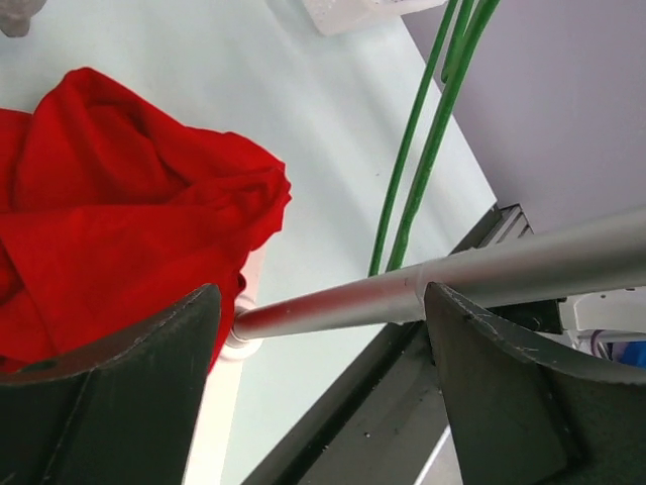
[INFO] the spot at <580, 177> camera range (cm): 69.7
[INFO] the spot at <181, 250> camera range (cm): 27.1
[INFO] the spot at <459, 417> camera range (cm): 11.2
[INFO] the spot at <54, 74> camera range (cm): 33.3
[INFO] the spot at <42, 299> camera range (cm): 24.3
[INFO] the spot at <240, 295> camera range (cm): 35.5
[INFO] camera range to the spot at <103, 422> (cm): 7.2
